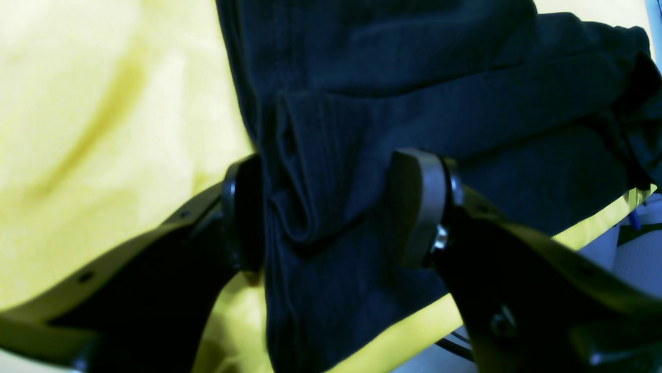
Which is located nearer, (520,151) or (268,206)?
(268,206)

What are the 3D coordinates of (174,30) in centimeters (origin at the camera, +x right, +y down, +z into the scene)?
(-5.9, -5.7, 10.1)

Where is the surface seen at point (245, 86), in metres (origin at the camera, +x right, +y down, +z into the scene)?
(-0.036, -0.040, 0.110)

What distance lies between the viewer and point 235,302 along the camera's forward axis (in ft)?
0.378

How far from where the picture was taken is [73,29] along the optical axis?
88mm

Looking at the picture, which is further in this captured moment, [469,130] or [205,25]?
[469,130]

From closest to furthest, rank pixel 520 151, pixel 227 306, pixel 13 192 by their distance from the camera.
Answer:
pixel 13 192, pixel 227 306, pixel 520 151

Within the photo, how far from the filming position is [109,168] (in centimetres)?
9.4

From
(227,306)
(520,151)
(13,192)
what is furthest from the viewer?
(520,151)

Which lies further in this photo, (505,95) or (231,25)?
(505,95)

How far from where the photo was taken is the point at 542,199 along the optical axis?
182mm

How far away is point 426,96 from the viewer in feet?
0.440

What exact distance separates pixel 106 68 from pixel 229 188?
0.200 feet

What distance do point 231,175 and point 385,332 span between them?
0.114 m

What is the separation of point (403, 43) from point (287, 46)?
0.174ft

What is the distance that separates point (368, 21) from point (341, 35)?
18mm

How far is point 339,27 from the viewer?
12.4cm

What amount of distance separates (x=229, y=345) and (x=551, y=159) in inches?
8.53

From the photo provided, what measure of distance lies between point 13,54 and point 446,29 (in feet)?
0.533

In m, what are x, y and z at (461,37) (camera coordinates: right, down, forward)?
(0.062, -0.076, 0.139)

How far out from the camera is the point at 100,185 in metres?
0.093

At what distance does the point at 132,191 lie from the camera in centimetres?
9.8

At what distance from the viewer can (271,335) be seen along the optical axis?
0.379 ft
